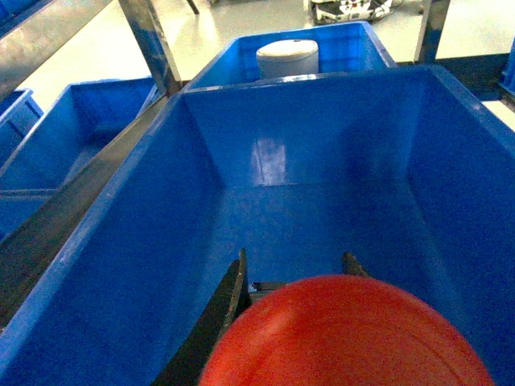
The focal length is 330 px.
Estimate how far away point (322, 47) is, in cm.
79.0
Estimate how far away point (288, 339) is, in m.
0.061
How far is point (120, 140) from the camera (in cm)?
67.9
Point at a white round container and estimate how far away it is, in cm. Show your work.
Pixel: (287, 59)
Endpoints: (256, 61), (318, 55)
Span in the image = √((318 − 256)² + (61 − 55)²) = 62 px
Real span ≈ 14.0 cm
Depth = focal length × real span / span in the image = 330 × 14.0 / 62 = 74.5 cm
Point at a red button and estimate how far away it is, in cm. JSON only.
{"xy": [347, 334], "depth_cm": 6.0}
